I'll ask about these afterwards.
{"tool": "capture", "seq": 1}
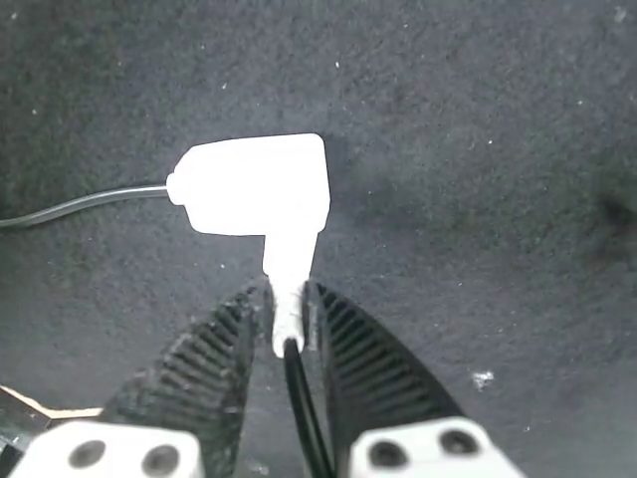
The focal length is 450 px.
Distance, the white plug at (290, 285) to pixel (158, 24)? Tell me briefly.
About 3.5 in apart.

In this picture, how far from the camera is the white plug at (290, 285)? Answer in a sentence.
It's roughly 5.4 in from the lens.

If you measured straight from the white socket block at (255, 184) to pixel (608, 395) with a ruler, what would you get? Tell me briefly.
Somewhere around 7.4 in.

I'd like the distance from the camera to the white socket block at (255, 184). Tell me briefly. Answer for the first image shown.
About 5.6 in from the camera.

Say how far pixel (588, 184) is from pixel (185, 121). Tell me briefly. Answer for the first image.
~5.5 in

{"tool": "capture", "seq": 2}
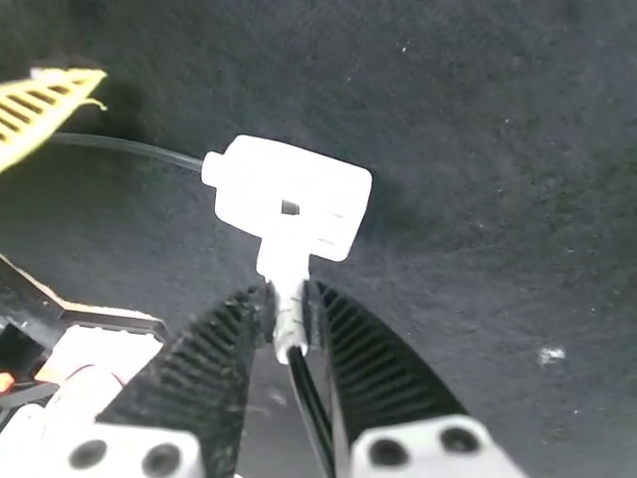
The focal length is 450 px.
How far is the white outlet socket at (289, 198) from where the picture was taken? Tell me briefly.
5.7 in from the camera.

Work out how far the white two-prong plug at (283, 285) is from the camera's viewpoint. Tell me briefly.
Close to 5.3 in.

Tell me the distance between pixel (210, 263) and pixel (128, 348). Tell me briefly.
Estimated: 3.4 in.

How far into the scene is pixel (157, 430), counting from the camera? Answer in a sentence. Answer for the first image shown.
I'd estimate 3.1 in.

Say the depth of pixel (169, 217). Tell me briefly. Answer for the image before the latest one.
7.0 in, roughly.

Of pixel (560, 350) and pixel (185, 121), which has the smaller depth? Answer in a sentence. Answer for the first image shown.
The closer one is pixel (185, 121).

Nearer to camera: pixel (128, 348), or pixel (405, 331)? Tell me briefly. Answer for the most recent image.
Should be pixel (405, 331).

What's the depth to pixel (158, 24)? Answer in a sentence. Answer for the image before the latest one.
Pixel (158, 24) sits about 5.5 in away.

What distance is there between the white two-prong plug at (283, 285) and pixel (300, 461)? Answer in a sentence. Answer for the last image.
It comes to 8.2 in.

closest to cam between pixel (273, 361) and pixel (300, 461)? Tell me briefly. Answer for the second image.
Pixel (273, 361).

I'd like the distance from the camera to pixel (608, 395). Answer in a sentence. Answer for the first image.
That's 8.1 in.

